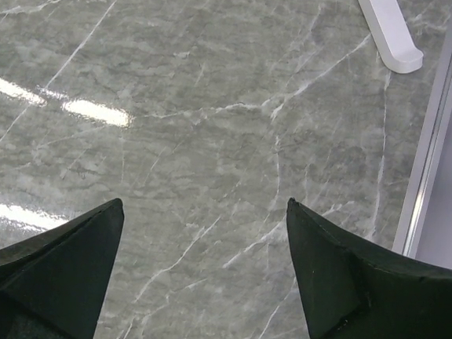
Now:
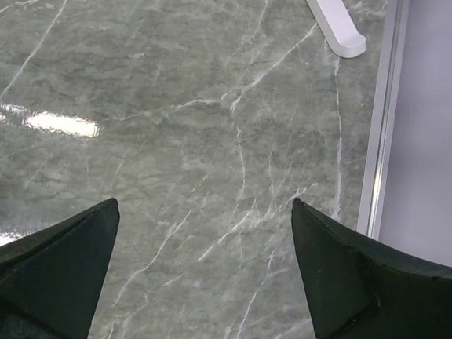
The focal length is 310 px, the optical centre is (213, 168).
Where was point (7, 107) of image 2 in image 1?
[52, 96]
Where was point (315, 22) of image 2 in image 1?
[369, 33]
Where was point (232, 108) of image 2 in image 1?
[273, 116]
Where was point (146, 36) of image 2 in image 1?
[193, 35]
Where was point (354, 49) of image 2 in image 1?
[409, 64]
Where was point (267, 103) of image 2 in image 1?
[309, 114]
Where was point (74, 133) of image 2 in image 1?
[114, 127]
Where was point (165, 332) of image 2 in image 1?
[183, 334]
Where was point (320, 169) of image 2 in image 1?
[358, 186]
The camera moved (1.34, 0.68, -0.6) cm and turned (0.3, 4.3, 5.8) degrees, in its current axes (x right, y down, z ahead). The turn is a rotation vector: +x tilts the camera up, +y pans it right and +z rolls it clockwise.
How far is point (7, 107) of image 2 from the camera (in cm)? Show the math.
In image 1: (52, 96)
Lens distortion: small
Corrected for the turn = (52, 96) rotated by (-0.3, -4.3, -5.8) degrees = (15, 113)
Disparity in x = 15 - 7 = 8 px, too small to triangulate
Depth: about 32.1 cm
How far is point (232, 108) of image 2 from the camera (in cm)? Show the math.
In image 1: (273, 116)
Lens distortion: small
Corrected for the turn = (273, 116) rotated by (-0.3, -4.3, -5.8) degrees = (244, 114)
Disparity in x = 244 - 232 = 12 px
Pixels from centre = 244 - 213 = 31 px
Depth = (focal length * move right - pixels from centre * move ahead) / disparity = (310 * 1.34 - 31 * (-0.6)) / 12 = (415.4 - (-18.6)) / 12 = 434 / 12 = 36.2 cm
